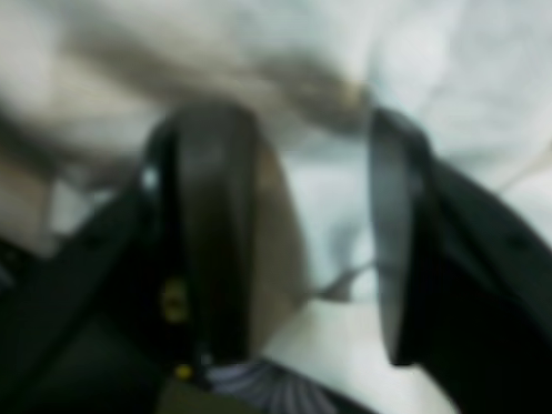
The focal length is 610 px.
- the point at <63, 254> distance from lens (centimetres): 8
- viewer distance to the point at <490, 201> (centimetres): 9
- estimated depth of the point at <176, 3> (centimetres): 9
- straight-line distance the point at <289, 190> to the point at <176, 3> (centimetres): 3
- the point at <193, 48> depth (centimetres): 10
